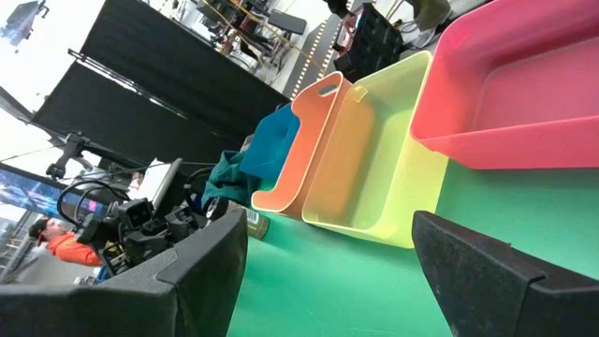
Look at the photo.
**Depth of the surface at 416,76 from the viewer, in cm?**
In this image, the depth of the surface at 416,76 is roughly 33.4 cm.

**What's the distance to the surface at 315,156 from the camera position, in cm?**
The surface at 315,156 has a depth from the camera of 36.9 cm.

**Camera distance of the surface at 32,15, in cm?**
Measured from the camera, the surface at 32,15 is 250.0 cm away.

